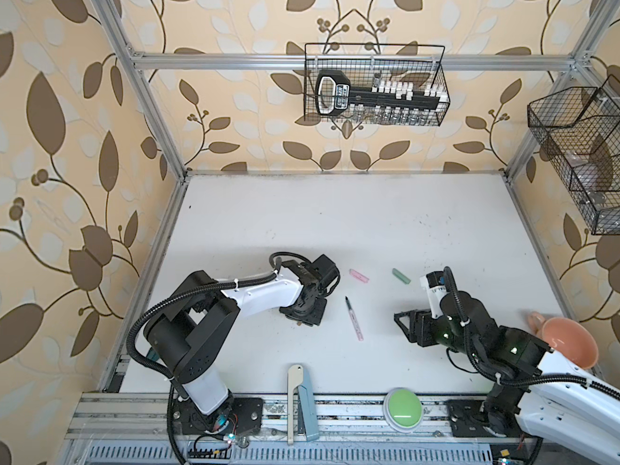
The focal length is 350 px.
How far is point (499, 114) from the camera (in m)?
1.069
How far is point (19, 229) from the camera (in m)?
0.623
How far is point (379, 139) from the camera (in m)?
1.147
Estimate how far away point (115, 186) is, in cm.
90.2
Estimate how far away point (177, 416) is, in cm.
74.8
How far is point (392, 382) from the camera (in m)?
0.802
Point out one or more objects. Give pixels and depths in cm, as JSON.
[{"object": "black socket set rail", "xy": [334, 93], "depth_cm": 84.7}, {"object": "green round button", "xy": [402, 411], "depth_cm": 74.1}, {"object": "pink pen cap", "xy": [357, 275], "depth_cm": 96.6}, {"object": "rear black wire basket", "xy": [345, 84], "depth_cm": 82.5}]
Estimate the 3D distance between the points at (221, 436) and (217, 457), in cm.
5.9
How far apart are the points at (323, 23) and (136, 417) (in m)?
1.021
